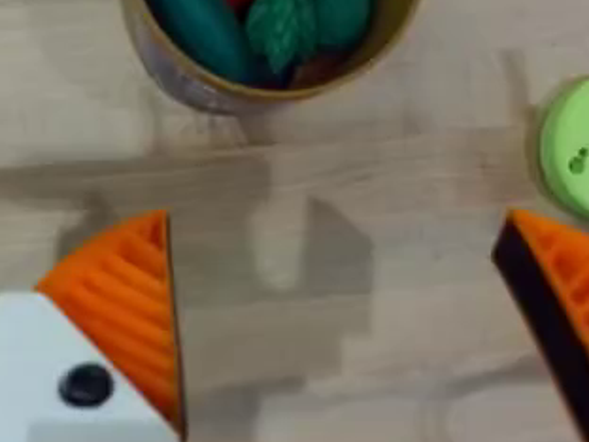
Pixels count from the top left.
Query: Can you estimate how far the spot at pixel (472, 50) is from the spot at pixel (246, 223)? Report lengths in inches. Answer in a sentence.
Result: distance from the spot at pixel (246, 223) to the spot at pixel (472, 50) is roughly 6.5in
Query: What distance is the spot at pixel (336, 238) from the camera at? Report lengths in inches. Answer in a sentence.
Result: The distance from the camera to the spot at pixel (336, 238) is 15.5in.
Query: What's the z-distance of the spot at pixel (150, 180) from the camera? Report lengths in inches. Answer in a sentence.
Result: The spot at pixel (150, 180) sits 14.5in from the camera.
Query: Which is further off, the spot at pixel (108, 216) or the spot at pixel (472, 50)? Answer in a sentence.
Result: Between the spot at pixel (108, 216) and the spot at pixel (472, 50), the object deeper in the scene is the spot at pixel (472, 50).
